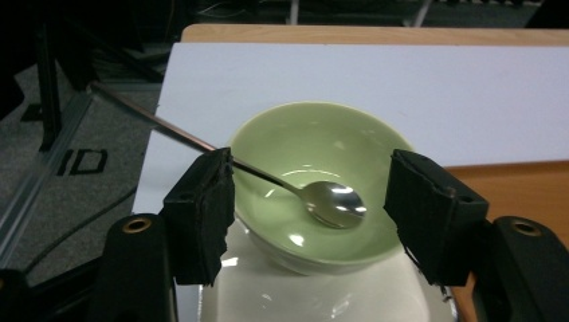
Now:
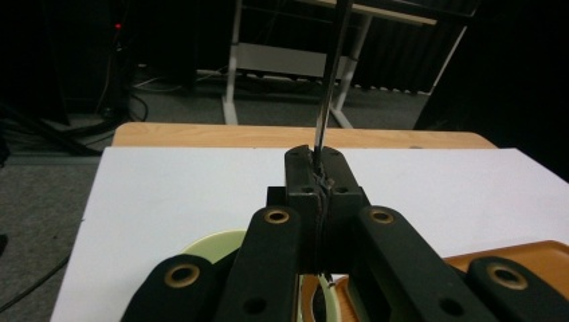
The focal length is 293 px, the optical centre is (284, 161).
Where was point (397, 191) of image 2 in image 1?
[499, 91]
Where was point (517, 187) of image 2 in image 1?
out of view
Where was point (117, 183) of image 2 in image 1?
[187, 74]
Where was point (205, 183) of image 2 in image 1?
[274, 76]
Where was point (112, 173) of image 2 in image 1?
[182, 66]
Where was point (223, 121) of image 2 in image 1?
hidden
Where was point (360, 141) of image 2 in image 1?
[450, 41]
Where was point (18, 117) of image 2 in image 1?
[101, 45]
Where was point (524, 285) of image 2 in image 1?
on the gripper
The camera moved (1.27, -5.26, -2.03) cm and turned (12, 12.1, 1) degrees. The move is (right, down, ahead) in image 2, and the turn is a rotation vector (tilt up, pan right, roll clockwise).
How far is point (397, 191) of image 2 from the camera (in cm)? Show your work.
Match in image 1: (499, 91)
Lens distortion: small
Corrected for the turn = (499, 91) rotated by (-12, -12.1, -1) degrees = (411, 155)
Shift in y = 155 - 191 = -36 px
Pixels from centre = 155 - 161 = -6 px
Depth = (focal length * move down - pixels from centre * move ahead) / shift = (293 * (-5.26) - (-6) * (-2.03)) / (-36) = (-1541.18 - 12.18) / (-36) = -1553.36 / (-36) = 43.1 cm
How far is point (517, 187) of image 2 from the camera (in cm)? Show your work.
Match in image 1: out of view, so can't triangulate
Depth by eye ~ 51.2 cm
